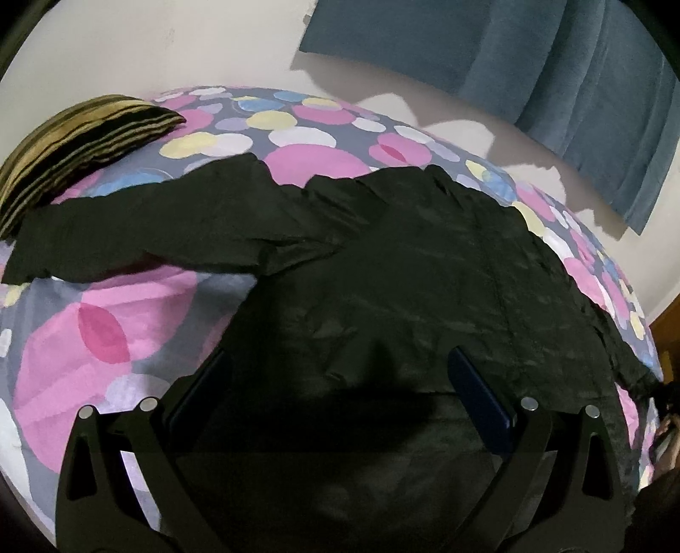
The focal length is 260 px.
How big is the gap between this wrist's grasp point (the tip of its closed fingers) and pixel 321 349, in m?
0.03

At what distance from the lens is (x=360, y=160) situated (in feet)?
1.34

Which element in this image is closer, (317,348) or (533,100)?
(317,348)

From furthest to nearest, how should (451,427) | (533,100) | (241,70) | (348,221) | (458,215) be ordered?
1. (241,70)
2. (533,100)
3. (458,215)
4. (348,221)
5. (451,427)

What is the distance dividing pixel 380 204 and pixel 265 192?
135mm

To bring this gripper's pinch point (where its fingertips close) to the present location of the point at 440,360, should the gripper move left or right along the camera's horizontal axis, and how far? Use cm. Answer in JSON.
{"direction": "right", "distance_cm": 7.2}

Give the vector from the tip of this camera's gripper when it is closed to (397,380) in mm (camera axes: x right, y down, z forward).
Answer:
(35, 30, 19)

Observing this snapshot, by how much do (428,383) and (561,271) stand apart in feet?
1.23

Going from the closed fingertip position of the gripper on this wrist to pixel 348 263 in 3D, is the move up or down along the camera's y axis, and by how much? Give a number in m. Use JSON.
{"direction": "up", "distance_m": 0.043}

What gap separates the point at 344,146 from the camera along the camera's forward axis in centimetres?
43.3

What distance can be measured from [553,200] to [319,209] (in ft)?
2.62

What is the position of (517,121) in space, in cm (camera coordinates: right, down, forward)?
(52.2, -45.1, 54.5)

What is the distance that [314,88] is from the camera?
0.67 meters

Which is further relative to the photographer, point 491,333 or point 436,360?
point 491,333

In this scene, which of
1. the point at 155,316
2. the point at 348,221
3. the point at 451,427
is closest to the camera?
the point at 451,427

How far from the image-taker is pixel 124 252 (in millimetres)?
160

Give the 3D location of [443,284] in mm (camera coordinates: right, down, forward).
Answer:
(97, 10, 237)

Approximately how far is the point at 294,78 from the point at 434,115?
45.4 centimetres

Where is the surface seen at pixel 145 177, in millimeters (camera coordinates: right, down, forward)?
(-272, -134, 269)

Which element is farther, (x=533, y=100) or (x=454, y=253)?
(x=533, y=100)

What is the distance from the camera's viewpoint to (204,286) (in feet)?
0.63

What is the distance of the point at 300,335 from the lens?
162 millimetres

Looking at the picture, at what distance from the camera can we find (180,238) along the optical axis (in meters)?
0.18

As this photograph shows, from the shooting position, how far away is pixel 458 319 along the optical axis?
0.695ft

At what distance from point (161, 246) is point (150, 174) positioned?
20.3 cm

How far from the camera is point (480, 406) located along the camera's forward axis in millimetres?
77

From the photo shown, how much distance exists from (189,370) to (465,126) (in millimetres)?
884
